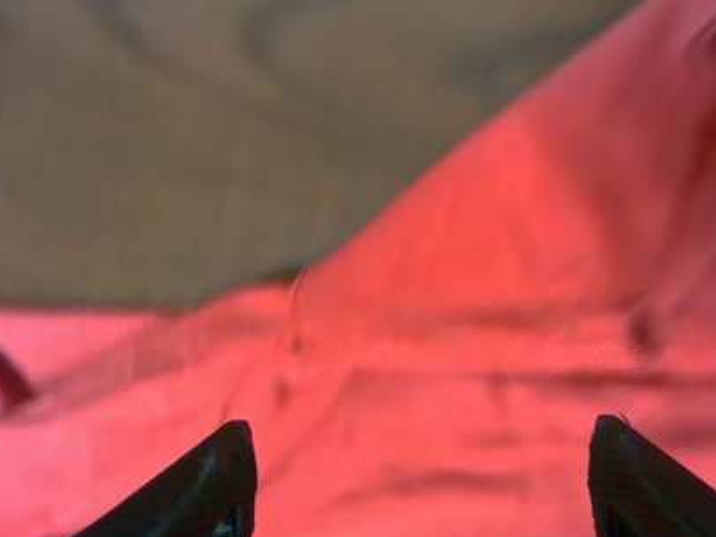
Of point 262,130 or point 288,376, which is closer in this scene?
point 288,376

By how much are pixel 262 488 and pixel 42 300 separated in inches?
5.85

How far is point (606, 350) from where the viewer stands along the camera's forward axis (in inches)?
7.41

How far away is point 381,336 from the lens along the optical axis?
22.2 centimetres

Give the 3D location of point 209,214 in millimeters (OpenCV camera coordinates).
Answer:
(-68, -25, 272)

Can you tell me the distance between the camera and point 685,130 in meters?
0.192

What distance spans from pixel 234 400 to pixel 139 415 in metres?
0.051

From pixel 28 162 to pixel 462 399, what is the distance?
0.830ft

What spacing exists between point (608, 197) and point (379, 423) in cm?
12.5

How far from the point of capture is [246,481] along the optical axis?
9.4 centimetres

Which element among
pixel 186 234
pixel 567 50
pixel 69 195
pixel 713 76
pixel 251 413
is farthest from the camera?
pixel 69 195

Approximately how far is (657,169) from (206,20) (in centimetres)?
21.8

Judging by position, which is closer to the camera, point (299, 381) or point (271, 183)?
point (299, 381)

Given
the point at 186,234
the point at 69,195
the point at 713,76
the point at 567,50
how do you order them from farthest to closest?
the point at 69,195, the point at 186,234, the point at 567,50, the point at 713,76

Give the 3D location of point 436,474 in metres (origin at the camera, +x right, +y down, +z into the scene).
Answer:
(0.031, 0.080, 0.222)

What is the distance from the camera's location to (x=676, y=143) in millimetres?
193

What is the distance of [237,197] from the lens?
26.8cm

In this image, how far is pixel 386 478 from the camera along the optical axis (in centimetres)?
22.8

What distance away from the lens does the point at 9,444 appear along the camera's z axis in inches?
11.74

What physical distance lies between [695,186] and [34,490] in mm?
321

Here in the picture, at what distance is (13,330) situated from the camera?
305 mm

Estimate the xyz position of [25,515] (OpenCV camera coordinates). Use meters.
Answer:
(-0.158, 0.118, 0.291)
